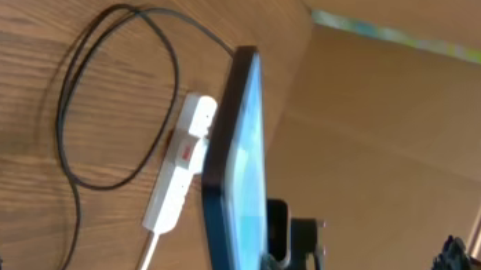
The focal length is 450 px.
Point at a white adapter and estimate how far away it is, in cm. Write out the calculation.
Location: (188, 146)
Edge pixels: (158, 233), (206, 95)
Apparent span = √((206 - 158)² + (233 - 95)²) = 146 px
Real span ≈ 21.0 cm
Distance = focal length · real span / apparent span = 450 · 21.0 / 146 = 64.7 cm
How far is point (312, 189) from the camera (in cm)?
93.7
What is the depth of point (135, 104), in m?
0.542
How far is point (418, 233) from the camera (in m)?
0.842
